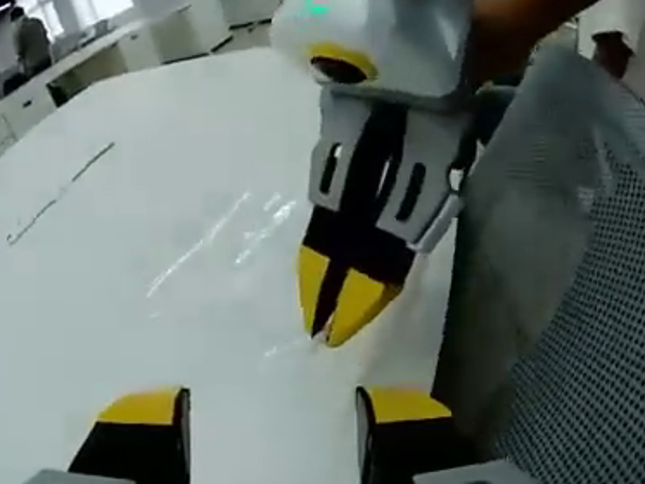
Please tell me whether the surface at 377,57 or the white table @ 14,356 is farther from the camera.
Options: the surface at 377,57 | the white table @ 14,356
the white table @ 14,356
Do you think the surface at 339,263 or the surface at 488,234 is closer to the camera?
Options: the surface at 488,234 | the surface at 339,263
the surface at 339,263
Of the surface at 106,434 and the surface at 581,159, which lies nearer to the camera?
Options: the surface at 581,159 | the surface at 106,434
the surface at 106,434
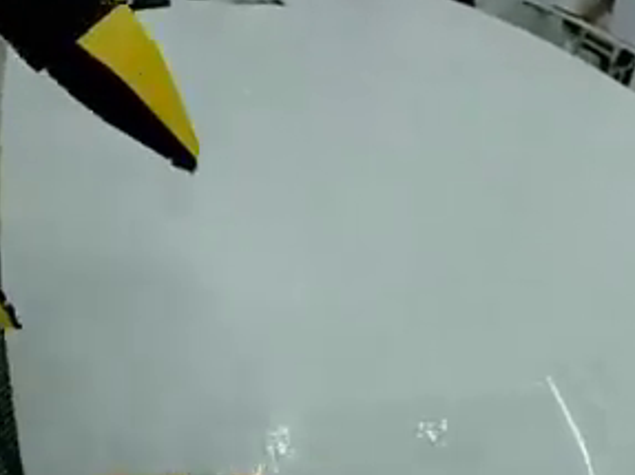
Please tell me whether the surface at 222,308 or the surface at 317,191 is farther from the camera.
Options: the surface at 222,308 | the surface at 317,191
the surface at 317,191
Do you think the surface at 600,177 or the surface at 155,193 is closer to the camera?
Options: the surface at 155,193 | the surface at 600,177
the surface at 155,193
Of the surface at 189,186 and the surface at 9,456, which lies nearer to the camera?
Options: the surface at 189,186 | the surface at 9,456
the surface at 9,456
